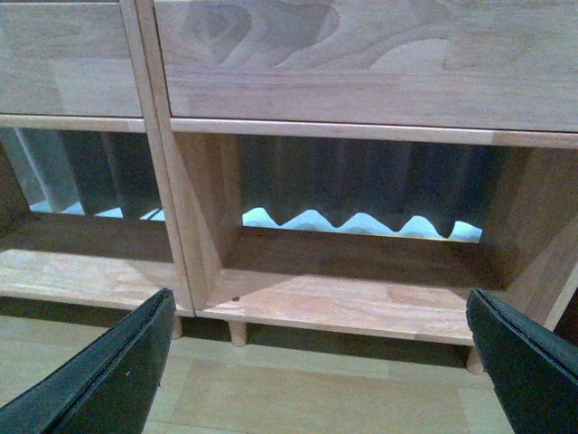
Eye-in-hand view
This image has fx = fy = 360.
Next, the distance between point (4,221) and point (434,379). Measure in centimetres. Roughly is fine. 106
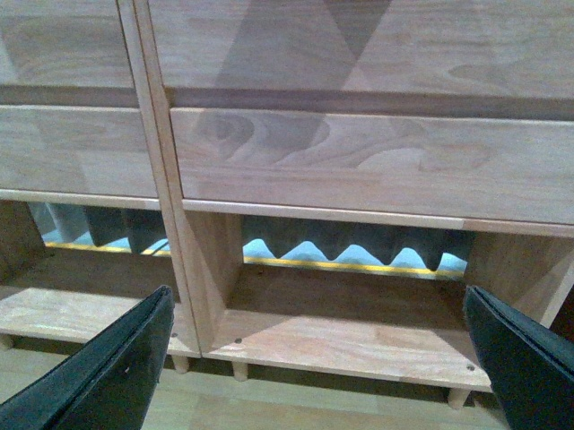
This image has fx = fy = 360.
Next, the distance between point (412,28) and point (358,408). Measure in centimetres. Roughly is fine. 67
